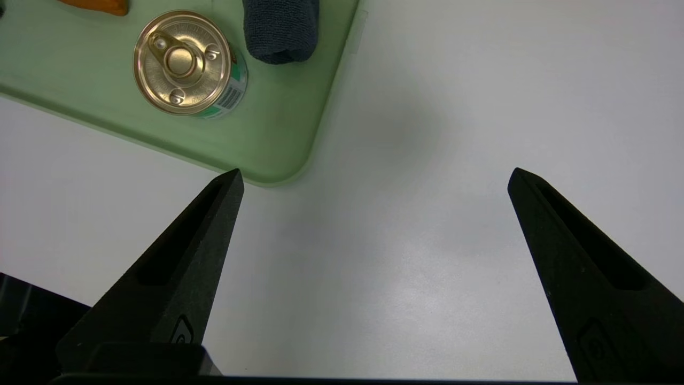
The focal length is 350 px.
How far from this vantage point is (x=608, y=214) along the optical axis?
0.238m

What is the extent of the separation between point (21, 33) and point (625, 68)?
1.450ft

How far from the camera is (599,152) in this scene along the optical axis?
0.236 metres

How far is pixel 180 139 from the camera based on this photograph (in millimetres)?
260

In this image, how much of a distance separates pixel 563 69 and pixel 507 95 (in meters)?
0.041

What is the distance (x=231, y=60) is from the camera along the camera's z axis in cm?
21.8

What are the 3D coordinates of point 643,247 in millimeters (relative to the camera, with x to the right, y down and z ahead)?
(206, 37, 237)

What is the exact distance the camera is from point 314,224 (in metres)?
0.257

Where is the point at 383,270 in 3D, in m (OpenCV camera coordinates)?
(0.029, 0.055, 0.254)

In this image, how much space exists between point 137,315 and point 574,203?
265 mm

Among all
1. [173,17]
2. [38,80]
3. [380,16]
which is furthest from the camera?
[38,80]

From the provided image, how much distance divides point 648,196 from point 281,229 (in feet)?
0.845

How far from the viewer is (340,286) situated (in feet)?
0.845

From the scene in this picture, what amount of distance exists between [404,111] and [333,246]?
110 mm

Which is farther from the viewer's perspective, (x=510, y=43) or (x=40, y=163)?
(x=40, y=163)

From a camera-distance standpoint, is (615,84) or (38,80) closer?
(615,84)

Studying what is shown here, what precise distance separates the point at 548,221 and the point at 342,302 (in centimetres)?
19.1

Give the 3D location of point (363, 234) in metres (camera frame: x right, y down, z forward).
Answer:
(0.014, 0.029, 0.254)

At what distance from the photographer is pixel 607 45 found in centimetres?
23.2

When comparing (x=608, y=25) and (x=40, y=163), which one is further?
(x=40, y=163)

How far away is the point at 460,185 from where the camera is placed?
245 mm

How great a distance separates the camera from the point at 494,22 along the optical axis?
0.237 m

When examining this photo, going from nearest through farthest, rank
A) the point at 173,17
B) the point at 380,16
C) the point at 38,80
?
the point at 173,17, the point at 380,16, the point at 38,80
